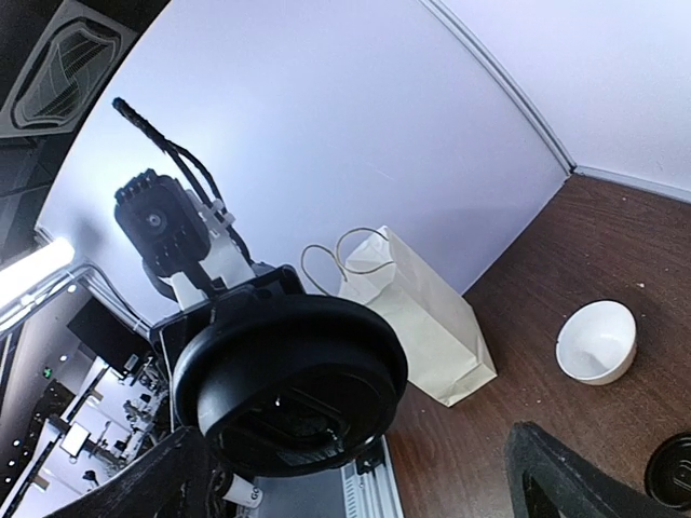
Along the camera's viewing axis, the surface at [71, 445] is 2491 mm out.
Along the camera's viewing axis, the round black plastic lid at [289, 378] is 97 mm out.
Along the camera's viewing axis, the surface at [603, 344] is 419 mm out.
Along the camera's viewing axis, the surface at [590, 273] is 537 mm out.
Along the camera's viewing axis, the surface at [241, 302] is 175 mm out.
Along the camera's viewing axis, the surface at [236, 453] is 110 mm out.
